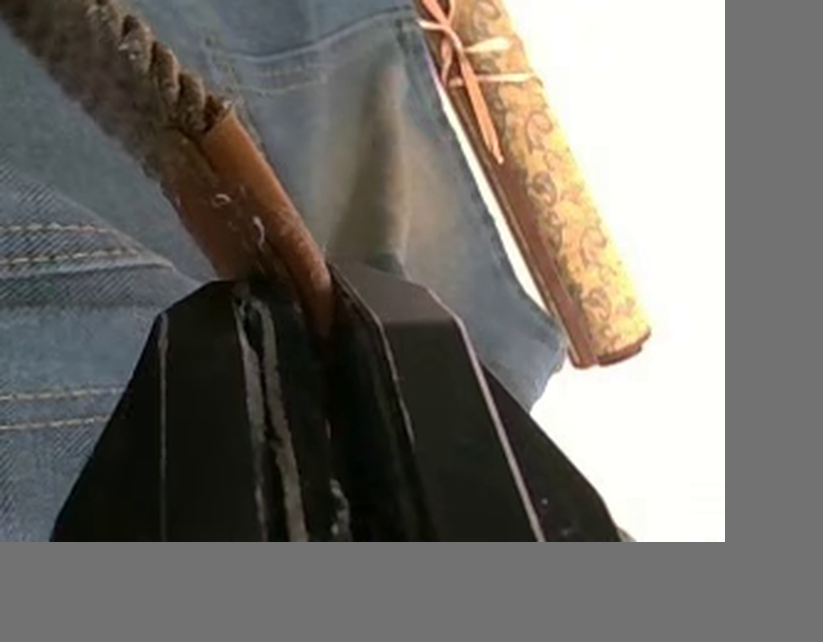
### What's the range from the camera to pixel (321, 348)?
Around 8.0 centimeters.

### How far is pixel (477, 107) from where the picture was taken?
Around 55.2 centimeters.

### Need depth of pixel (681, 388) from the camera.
Around 62.7 centimeters.

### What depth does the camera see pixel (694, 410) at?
Around 62.4 centimeters.

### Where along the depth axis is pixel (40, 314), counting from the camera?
Around 18.6 centimeters.

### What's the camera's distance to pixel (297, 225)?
Around 8.6 centimeters.

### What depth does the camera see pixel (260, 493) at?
Around 6.2 centimeters.

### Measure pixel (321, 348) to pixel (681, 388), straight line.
Around 58.5 centimeters.

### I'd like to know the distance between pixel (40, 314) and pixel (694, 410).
Around 51.7 centimeters.

